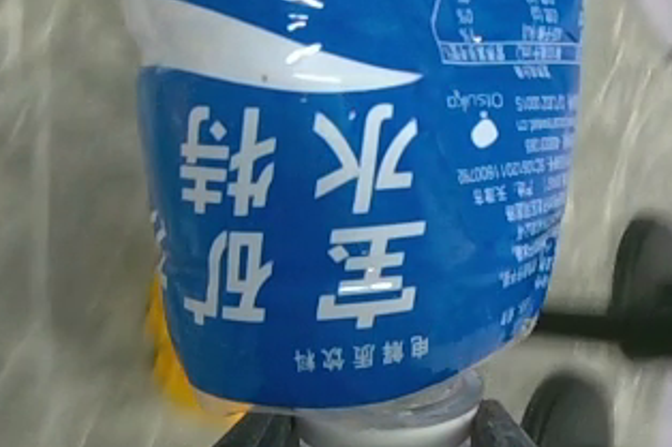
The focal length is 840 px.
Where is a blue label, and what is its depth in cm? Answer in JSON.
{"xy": [358, 84], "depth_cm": 9.2}
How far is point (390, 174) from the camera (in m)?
0.096
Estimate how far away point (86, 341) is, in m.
0.243
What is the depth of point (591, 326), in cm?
30.0
